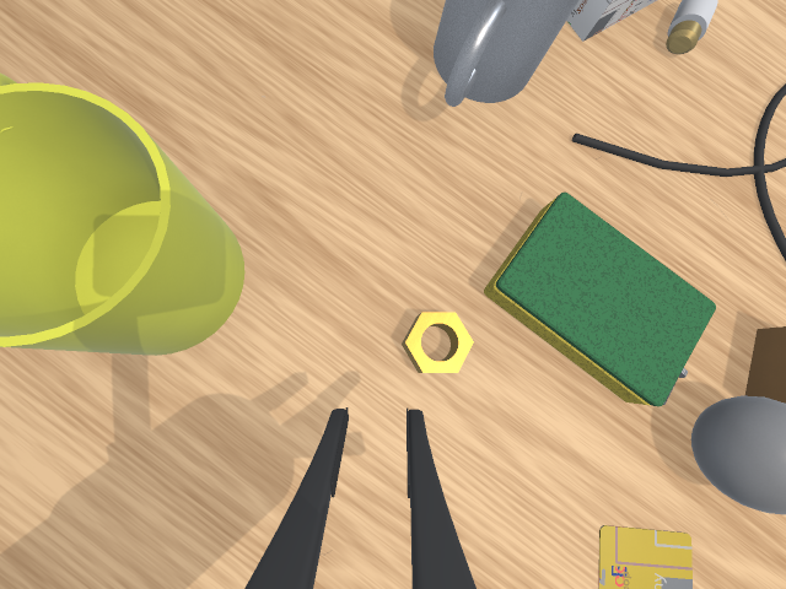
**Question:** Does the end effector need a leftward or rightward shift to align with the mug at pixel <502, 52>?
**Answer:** right

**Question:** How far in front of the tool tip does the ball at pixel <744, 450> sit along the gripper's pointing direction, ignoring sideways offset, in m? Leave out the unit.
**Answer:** 0.022

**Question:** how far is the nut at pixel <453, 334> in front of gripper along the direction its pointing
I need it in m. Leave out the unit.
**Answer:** 0.064

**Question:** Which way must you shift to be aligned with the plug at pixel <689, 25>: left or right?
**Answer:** right

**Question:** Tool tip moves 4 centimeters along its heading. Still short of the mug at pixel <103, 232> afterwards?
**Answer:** yes

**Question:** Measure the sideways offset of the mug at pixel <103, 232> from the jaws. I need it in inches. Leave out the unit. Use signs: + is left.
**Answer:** 6.0

